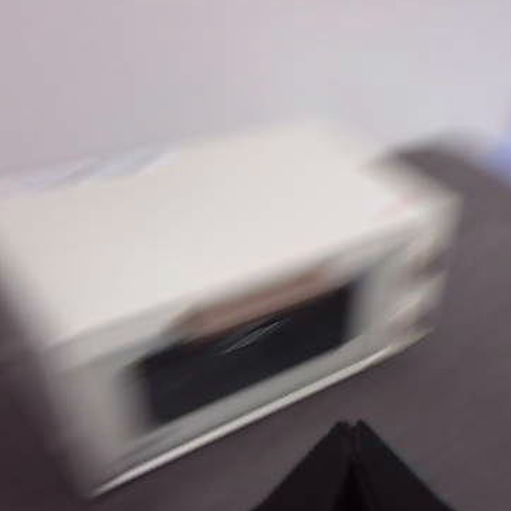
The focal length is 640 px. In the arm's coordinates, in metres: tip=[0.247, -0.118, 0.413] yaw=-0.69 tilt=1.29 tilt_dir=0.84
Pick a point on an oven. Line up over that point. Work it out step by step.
Oven: pixel (213, 286)
Where the gripper would land: below the picture
Offset right in the picture ≈ -0.081 m
Offset up in the picture ≈ 0.312 m
Picture right, in the arm's axes = (cos(yaw), sin(yaw)) = (cos(-0.69), sin(-0.69)) = (0.771, -0.637)
Picture up, in the arm's axes = (-sin(yaw), cos(yaw)) = (0.637, 0.771)
Move = offset right * picture right + offset up * picture up = -0.081 * (0.771, -0.637) + 0.312 * (0.637, 0.771) = (0.136, 0.292) m
Target = tip + move = (0.247, -0.118) + (0.136, 0.292) = (0.383, 0.174) m
Length of the move = sqrt(0.136^2 + 0.292^2) = 0.322 m
Lined up before moving (within 0.02 m)? 0.322 >= 0.02, so no
